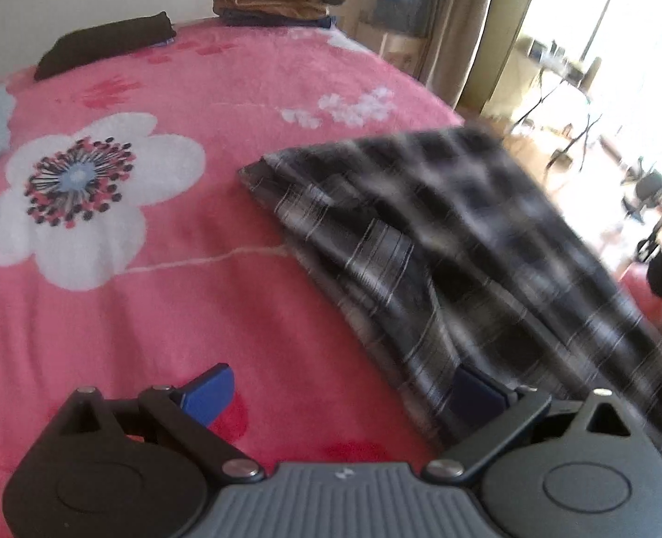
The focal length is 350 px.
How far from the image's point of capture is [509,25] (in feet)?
4.314

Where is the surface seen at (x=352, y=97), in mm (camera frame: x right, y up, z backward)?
(24, 209, -389)

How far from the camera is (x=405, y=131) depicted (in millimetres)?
325

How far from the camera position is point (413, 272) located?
0.725 feet

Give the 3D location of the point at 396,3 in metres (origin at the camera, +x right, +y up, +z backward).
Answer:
(0.287, 1.249, -1.269)

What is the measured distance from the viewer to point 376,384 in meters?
0.180

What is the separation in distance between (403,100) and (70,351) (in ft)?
1.454

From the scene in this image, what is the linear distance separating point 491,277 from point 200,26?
74.0 cm

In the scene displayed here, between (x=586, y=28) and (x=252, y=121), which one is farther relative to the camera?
(x=586, y=28)

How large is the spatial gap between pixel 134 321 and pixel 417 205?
0.715 ft

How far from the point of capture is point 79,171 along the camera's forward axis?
0.825 ft

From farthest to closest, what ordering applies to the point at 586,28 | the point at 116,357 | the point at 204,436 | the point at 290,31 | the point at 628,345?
the point at 586,28 > the point at 290,31 > the point at 628,345 > the point at 116,357 > the point at 204,436

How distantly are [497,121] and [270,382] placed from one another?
2053 millimetres

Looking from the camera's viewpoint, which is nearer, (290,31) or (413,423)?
(413,423)

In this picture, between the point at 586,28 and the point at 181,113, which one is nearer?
the point at 181,113

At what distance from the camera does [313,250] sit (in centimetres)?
22.6

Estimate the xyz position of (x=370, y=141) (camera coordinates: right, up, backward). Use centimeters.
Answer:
(3.5, 11.8, -30.7)

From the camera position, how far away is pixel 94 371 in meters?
0.154

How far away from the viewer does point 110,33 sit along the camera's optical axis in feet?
1.585

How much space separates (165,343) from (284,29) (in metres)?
0.667

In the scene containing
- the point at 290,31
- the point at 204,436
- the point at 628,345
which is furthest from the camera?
the point at 290,31

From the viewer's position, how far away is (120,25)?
1.660ft

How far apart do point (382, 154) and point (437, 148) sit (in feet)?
0.210
